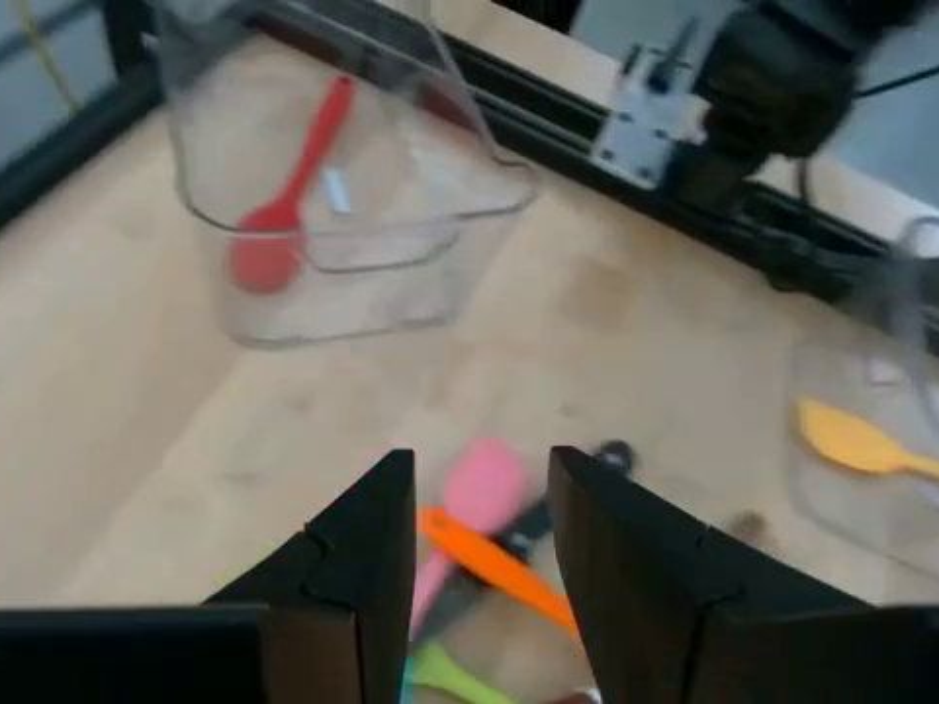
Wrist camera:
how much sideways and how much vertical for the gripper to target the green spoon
0 centimeters left, 16 centimeters down
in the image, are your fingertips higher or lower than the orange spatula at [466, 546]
higher
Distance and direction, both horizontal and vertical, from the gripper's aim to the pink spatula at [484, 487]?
2 centimeters right, 12 centimeters down
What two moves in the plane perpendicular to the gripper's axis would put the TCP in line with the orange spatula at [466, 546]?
1 centimeter right, 12 centimeters down
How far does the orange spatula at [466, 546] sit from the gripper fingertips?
19 centimeters
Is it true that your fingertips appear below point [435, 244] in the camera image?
yes
